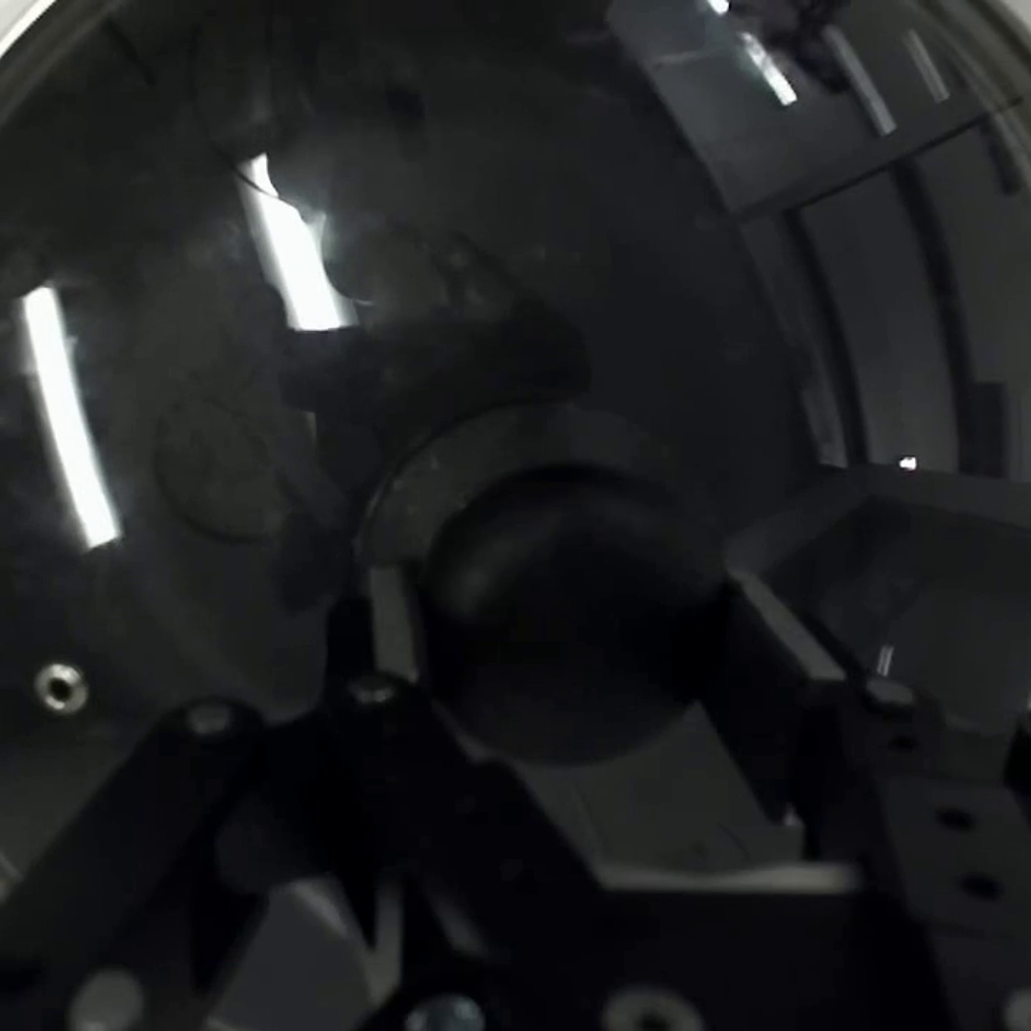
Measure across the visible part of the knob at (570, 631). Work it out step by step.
Real size ≈ 4.5 cm
Edge pixels: (570, 470), (570, 765)
Size in pixels = 765 - 470 = 295 px
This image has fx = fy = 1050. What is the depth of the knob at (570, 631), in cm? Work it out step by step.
Depth = focal length × real size / size in pixels = 1050 × 4.5 / 295 = 16.0 cm
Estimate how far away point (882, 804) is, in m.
0.099
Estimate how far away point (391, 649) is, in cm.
14.1
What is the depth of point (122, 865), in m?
0.095
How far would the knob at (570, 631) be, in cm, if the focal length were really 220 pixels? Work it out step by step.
Depth = focal length × real size / size in pixels = 220 × 4.5 / 295 = 3.4 cm
